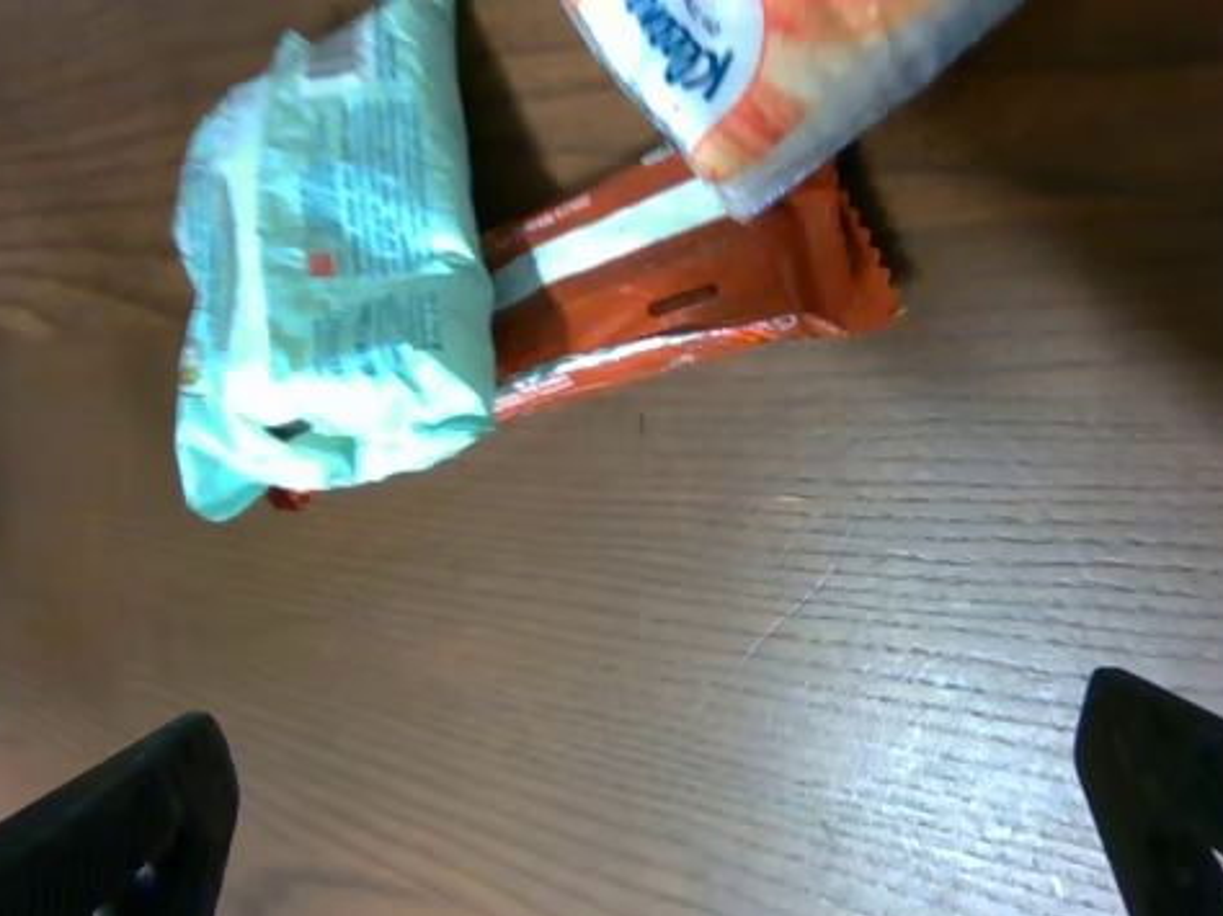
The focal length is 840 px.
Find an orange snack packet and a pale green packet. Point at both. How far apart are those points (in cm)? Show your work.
Orange snack packet: at (648, 285), depth ≈ 16.2 cm
Pale green packet: at (339, 359), depth ≈ 15.9 cm
Offset across the image ≈ 6.1 cm
Depth offset = 16.2 - 15.9 = 0.3 cm
Distance = √(offset across the image² + depth offset²) = √(6.1² + 0.3²) = 6.1 cm
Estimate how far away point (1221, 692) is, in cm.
14.1
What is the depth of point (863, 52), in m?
0.126
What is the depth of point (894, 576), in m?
0.166
